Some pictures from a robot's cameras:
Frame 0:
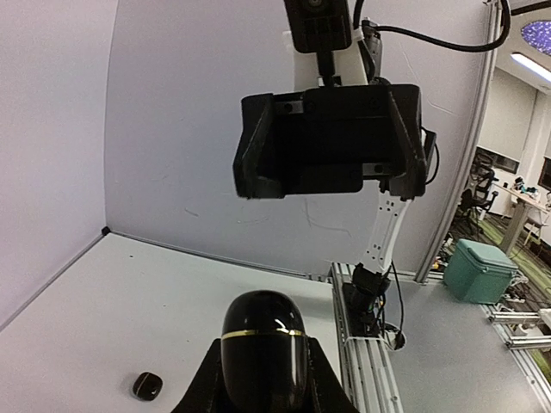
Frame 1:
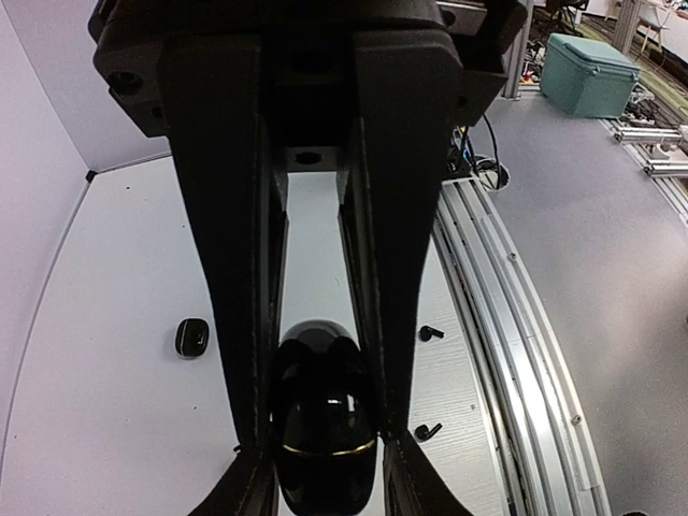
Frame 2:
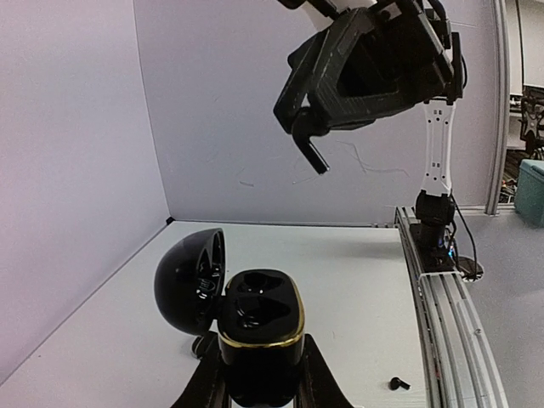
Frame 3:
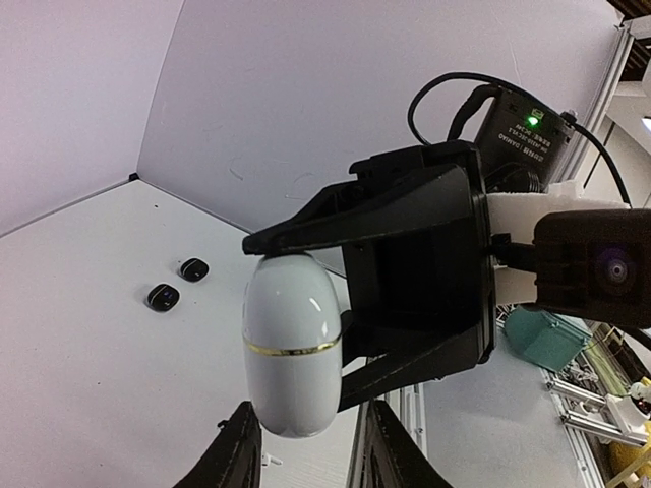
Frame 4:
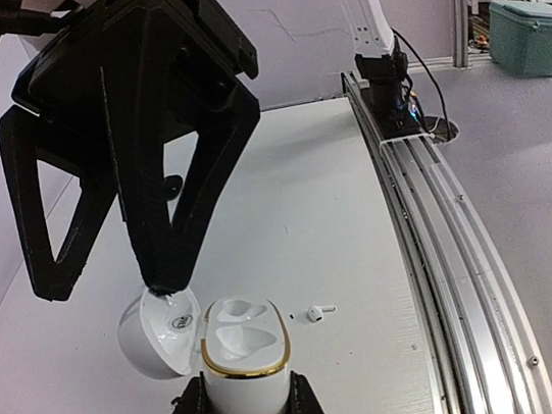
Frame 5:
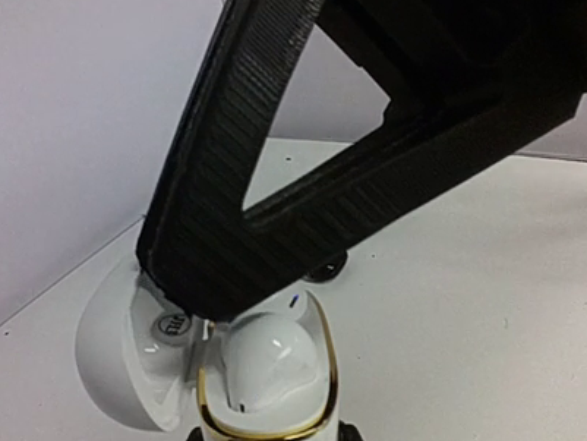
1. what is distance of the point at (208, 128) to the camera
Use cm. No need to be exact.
6 centimeters, roughly.
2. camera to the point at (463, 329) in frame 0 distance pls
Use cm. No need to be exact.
About 65 centimeters.
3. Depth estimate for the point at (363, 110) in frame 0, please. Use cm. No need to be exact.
About 17 centimeters from the camera.
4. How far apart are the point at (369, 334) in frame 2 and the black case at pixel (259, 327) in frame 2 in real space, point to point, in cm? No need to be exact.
Around 44 centimeters.
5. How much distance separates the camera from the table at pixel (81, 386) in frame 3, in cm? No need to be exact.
Roughly 34 centimeters from the viewpoint.
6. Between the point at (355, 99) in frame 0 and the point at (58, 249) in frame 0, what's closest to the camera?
The point at (355, 99) in frame 0 is the nearer one.
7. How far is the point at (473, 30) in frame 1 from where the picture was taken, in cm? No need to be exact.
Approximately 7 centimeters.
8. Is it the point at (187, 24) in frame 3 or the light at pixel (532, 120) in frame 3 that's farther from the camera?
The point at (187, 24) in frame 3 is deeper.
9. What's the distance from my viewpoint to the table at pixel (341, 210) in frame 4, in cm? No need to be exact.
The table at pixel (341, 210) in frame 4 sits about 50 centimeters away.
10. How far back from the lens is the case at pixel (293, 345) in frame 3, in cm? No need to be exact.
Roughly 7 centimeters.
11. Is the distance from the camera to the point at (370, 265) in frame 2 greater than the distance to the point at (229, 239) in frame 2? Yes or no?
no
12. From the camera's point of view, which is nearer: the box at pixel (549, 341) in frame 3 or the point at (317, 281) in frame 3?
It's the point at (317, 281) in frame 3.
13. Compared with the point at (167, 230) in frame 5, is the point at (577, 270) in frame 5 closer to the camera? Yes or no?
no
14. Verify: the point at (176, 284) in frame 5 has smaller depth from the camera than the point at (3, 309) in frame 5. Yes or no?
yes
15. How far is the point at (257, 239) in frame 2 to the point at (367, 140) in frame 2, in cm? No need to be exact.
Best guess: 40 centimeters.
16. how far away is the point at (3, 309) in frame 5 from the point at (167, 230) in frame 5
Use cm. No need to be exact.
I get 66 centimeters.
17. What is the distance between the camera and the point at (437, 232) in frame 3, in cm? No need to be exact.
Somewhere near 13 centimeters.
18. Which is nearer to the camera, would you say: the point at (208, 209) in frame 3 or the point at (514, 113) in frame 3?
The point at (514, 113) in frame 3, by the look of it.
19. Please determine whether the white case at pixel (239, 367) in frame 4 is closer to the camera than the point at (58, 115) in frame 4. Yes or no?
yes
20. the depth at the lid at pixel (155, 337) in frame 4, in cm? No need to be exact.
Close to 8 centimeters.
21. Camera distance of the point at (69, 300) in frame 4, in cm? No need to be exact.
48 centimeters.
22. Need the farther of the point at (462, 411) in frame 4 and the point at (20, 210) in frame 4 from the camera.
The point at (462, 411) in frame 4.
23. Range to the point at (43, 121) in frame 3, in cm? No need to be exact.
It's roughly 48 centimeters from the lens.
